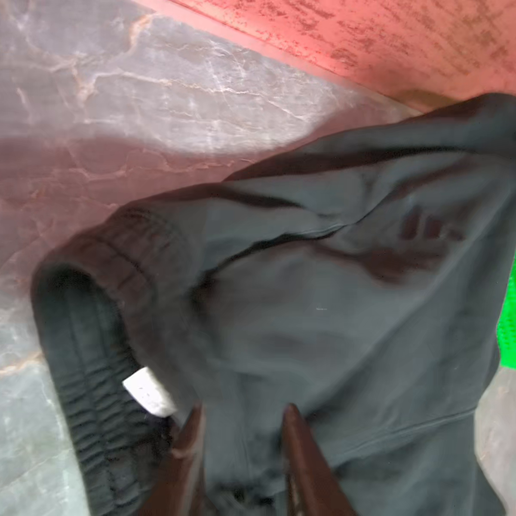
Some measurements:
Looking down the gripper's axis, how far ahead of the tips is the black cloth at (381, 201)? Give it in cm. 20.3 centimeters
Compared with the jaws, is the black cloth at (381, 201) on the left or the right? right
